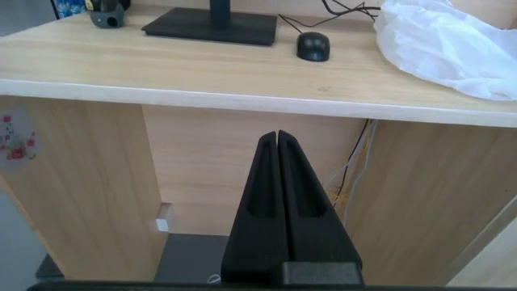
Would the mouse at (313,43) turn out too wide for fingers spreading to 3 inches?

nope

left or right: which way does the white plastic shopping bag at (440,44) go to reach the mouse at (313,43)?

left

